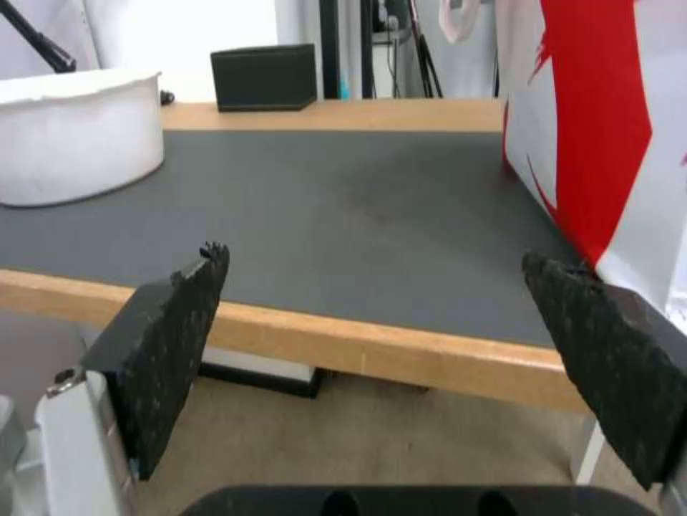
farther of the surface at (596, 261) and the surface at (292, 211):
the surface at (292, 211)
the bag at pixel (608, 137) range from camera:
0.188 meters
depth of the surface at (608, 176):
0.193 meters
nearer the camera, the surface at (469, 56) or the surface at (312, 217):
the surface at (312, 217)
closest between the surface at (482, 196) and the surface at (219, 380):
the surface at (482, 196)
